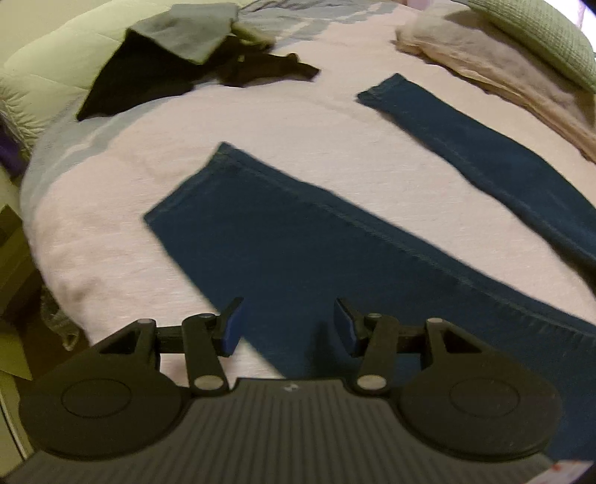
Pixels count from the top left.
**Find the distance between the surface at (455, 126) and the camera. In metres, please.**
Around 0.372 metres.

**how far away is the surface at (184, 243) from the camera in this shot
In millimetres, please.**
Around 248 millimetres.

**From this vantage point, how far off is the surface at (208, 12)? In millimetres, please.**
Around 409 millimetres.

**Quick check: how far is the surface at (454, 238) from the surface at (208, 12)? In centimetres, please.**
Around 58.8 centimetres.

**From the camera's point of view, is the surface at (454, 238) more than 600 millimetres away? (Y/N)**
N.

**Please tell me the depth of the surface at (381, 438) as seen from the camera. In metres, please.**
Around 0.042 metres.

